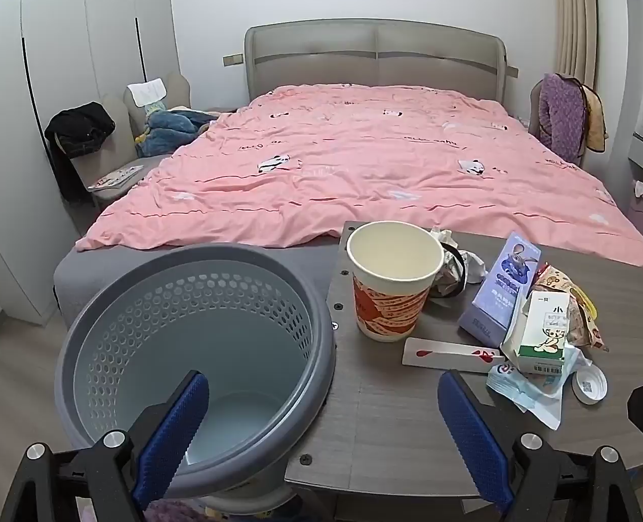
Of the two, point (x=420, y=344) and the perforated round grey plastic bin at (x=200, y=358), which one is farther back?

It would be the perforated round grey plastic bin at (x=200, y=358).

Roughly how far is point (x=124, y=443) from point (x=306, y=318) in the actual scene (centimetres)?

About 21.7 centimetres.

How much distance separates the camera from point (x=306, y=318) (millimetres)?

Point (x=306, y=318) sits about 272 millimetres away.

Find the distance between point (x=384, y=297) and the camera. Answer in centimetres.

About 21.1 centimetres from the camera.

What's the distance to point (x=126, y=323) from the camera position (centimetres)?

Around 30.4 centimetres.

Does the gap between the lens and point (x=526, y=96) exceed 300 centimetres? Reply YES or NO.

NO

